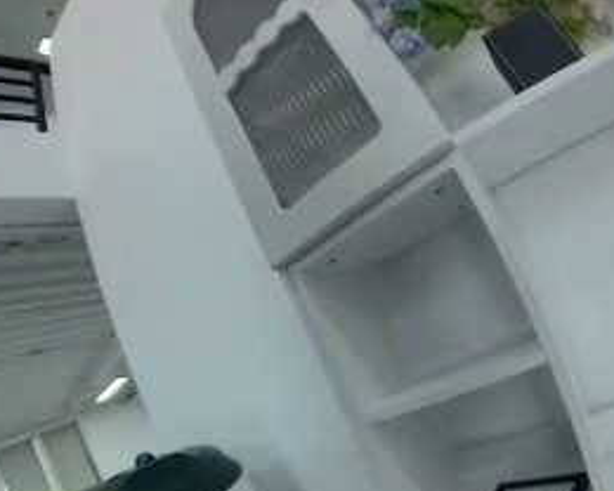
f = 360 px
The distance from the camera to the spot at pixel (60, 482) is 444.0 centimeters.
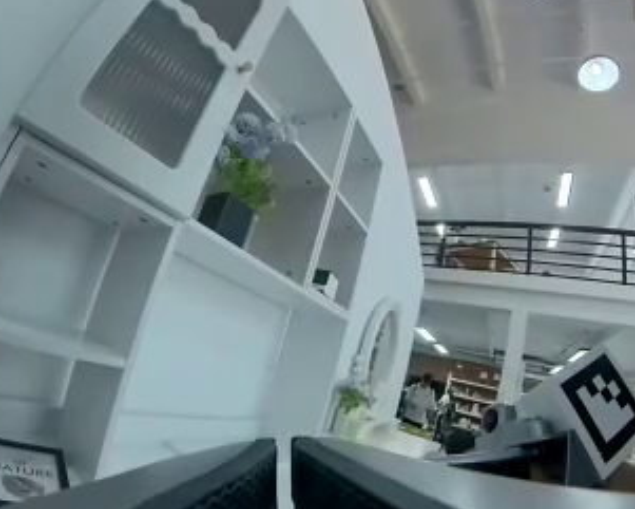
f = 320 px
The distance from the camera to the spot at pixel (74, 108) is 34.4 centimeters.
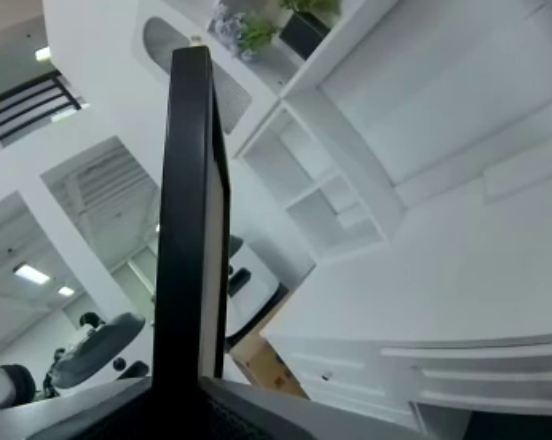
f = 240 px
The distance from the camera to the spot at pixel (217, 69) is 72.0 centimeters.
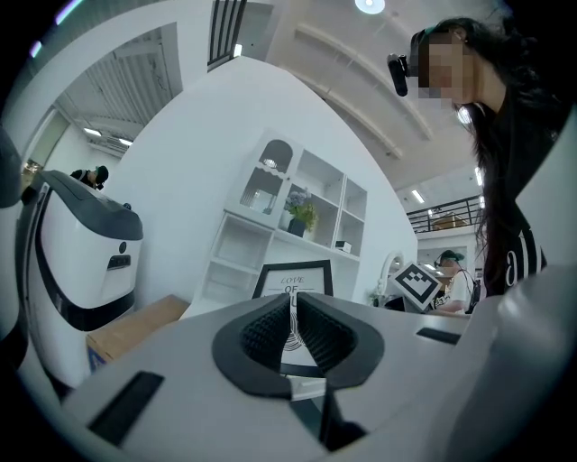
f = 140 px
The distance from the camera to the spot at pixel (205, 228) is 84.5 centimeters.
